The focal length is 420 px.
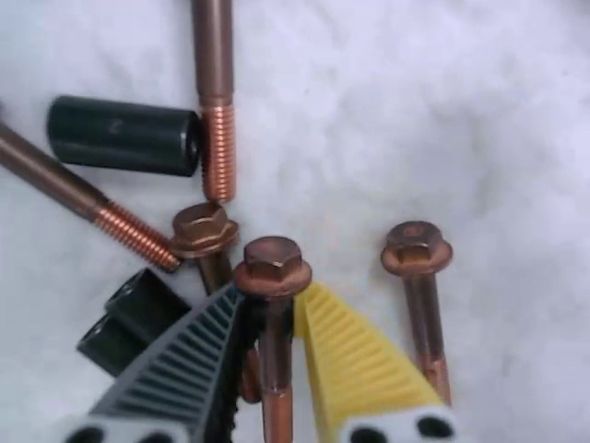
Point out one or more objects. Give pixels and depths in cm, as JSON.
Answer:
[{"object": "bolt", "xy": [274, 266], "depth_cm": 11.2}]

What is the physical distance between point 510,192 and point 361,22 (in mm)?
67

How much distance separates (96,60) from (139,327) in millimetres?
79

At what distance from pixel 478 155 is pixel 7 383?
0.609 ft

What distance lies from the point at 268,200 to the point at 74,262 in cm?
6.9

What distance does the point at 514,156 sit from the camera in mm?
123

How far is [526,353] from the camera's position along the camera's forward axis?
14.9 cm

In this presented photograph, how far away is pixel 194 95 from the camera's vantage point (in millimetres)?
118

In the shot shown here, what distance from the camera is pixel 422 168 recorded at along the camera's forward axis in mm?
125

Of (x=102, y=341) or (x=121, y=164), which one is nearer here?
(x=121, y=164)

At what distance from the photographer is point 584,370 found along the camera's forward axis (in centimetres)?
15.1

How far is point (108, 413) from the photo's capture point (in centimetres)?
7.7

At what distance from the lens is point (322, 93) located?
0.117m

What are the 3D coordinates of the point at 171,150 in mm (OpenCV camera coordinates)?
(-33, -19, 109)

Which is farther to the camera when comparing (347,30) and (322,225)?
(322,225)

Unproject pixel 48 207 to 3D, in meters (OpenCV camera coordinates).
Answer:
(-0.078, -0.005, 0.131)

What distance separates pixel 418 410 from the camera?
7.8 cm
